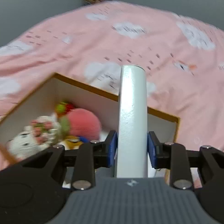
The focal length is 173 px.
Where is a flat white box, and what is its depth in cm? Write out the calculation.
Pixel: (133, 114)
Edges: (118, 121), (147, 121)
Size in pixels = 147 − 118 = 29 px
Physical size ≈ 2.2 cm
Distance from the camera = focal length × physical size / size in pixels = 173 × 2.2 / 29 = 13.1 cm
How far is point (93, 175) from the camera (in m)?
0.064
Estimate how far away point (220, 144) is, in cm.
33.7
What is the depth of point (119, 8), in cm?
112.8
